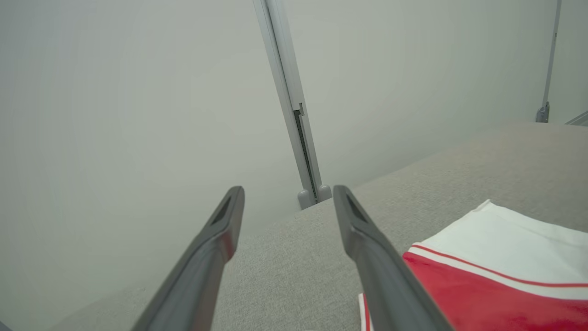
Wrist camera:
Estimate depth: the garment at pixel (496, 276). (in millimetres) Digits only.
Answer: 195
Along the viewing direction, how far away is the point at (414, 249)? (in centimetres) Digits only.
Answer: 24.7
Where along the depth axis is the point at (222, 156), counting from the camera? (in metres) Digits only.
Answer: 0.599
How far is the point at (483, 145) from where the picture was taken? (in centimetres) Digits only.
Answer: 45.0
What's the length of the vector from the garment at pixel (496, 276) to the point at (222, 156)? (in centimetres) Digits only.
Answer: 57.0
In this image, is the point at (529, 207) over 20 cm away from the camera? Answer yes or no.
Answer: Yes.
